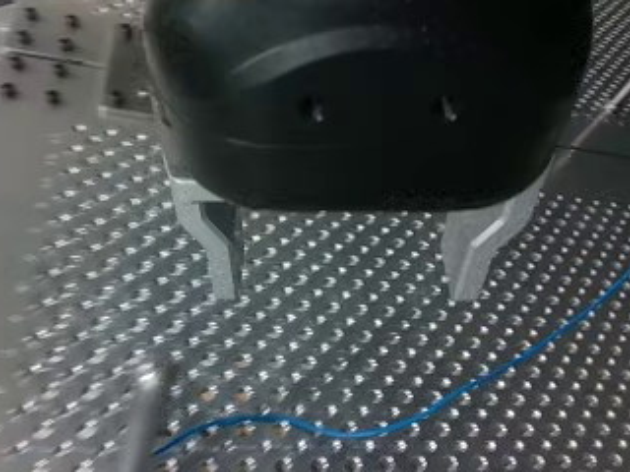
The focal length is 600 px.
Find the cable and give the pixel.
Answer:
(504, 368)

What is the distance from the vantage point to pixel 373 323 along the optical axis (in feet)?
1.289

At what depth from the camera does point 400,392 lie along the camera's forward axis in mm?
366

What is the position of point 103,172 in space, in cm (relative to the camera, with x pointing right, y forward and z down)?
(-14.1, 39.8, -4.3)

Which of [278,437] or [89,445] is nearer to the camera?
[89,445]

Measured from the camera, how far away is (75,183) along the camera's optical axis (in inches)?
15.13

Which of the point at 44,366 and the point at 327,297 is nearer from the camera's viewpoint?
the point at 44,366

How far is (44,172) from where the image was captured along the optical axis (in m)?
0.383

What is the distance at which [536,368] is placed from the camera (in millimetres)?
410

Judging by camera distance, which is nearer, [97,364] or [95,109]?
[97,364]

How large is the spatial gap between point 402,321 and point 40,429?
225mm

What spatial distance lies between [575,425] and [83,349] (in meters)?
0.310

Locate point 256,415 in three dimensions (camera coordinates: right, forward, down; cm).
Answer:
(-3.2, 32.5, 9.9)

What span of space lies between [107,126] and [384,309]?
233 mm

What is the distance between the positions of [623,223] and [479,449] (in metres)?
0.291

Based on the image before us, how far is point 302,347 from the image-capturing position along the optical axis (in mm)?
362

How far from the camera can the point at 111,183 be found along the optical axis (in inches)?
15.47

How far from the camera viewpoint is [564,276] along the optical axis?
18.69 inches
